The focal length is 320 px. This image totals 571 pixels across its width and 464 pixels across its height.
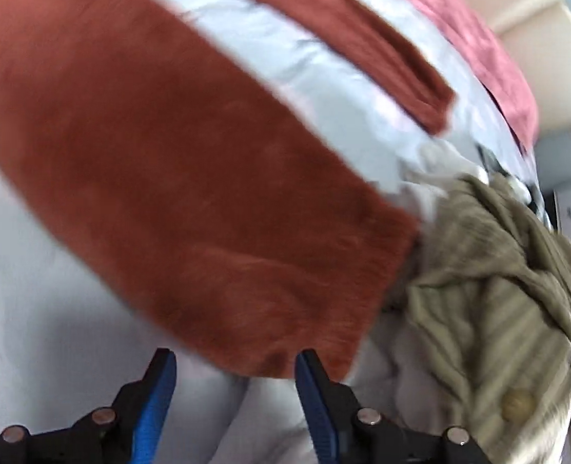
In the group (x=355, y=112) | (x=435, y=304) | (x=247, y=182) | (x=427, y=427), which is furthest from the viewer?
(x=355, y=112)

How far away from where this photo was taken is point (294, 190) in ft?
0.69

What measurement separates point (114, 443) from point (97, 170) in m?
0.15

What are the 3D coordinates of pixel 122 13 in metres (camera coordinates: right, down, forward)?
(-0.125, -0.195, 0.197)

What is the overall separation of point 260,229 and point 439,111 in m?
0.34

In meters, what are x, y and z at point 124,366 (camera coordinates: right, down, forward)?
(-0.085, 0.071, 0.144)

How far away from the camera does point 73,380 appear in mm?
127

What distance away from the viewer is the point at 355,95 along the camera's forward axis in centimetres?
31.1

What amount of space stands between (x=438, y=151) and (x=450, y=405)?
228 millimetres

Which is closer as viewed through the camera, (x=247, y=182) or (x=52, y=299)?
(x=52, y=299)

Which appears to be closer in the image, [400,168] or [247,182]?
[247,182]

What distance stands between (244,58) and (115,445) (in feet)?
0.90

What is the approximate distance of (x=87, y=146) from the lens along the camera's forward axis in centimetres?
16.2

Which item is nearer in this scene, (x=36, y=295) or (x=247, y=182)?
(x=36, y=295)

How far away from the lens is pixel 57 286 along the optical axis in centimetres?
13.7

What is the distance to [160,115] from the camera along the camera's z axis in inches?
7.38

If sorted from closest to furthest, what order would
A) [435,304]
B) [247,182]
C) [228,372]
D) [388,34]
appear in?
1. [435,304]
2. [228,372]
3. [247,182]
4. [388,34]

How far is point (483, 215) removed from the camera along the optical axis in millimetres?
162

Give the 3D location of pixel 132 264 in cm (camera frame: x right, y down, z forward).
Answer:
(-8.3, 1.6, 15.8)

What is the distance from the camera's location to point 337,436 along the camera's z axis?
0.215ft

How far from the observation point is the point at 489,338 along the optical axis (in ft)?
0.37

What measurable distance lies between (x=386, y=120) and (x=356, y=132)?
0.229ft

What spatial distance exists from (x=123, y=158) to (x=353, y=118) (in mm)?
214
